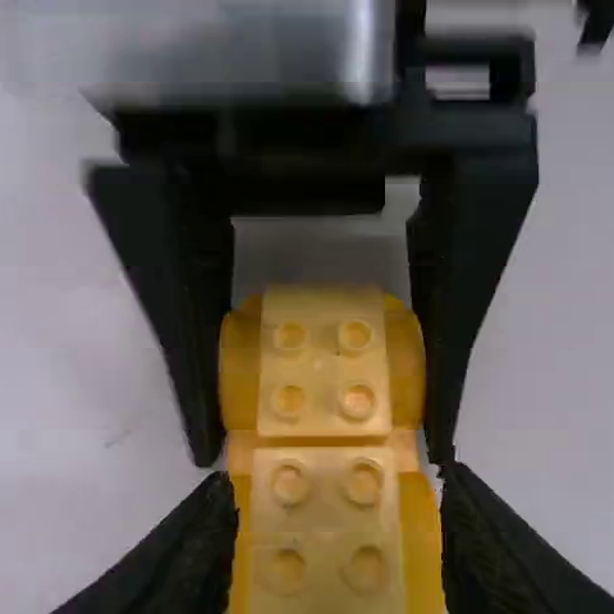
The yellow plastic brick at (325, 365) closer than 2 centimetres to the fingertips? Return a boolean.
False
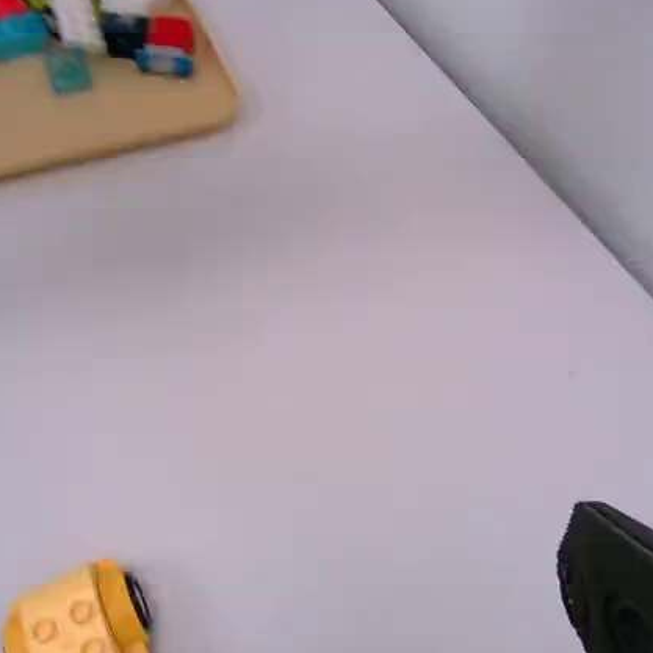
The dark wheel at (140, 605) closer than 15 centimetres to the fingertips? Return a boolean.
False
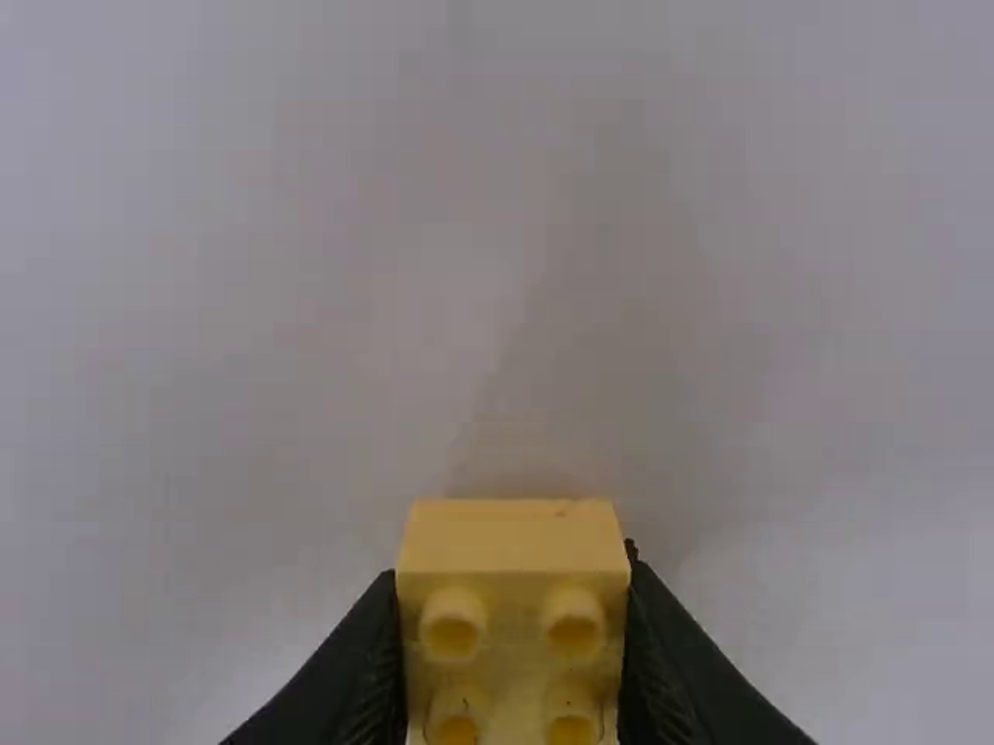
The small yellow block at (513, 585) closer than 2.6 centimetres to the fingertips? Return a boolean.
True
